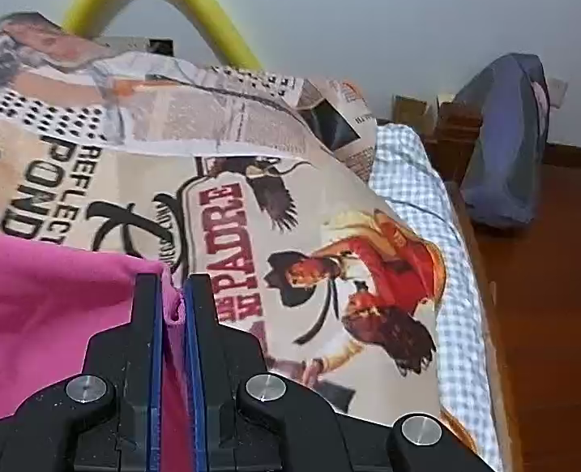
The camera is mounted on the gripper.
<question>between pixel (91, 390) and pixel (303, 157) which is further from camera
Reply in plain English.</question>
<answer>pixel (303, 157)</answer>
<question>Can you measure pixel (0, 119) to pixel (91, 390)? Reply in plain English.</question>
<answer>Roughly 0.488m.</answer>
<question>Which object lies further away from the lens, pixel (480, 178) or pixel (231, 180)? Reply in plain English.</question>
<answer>My answer is pixel (480, 178).</answer>
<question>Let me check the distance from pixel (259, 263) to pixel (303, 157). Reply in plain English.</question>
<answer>My estimate is 0.127m.</answer>
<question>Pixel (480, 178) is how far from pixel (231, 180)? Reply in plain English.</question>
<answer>Estimated: 0.909m.</answer>
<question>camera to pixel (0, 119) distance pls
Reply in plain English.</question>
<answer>Maybe 0.452m.</answer>
